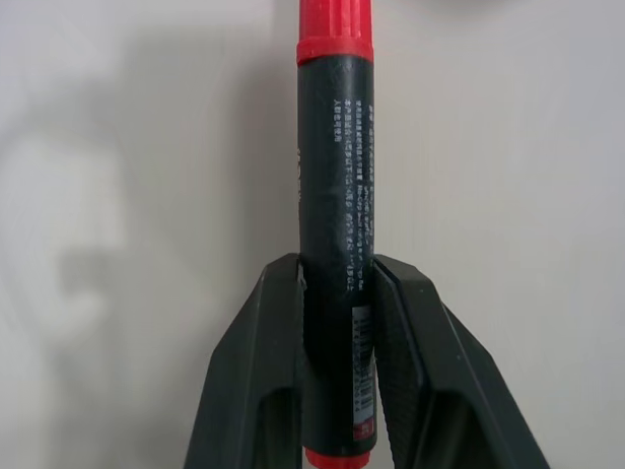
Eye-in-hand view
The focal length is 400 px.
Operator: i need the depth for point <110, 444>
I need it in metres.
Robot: ~0.116 metres
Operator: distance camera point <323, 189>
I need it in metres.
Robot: ~0.085 metres
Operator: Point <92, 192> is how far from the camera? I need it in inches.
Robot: ~4.4 inches
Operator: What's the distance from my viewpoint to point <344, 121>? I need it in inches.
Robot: ~3.3 inches
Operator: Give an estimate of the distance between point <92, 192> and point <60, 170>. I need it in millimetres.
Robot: ~12 millimetres
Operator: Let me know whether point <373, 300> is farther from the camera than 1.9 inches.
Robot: yes
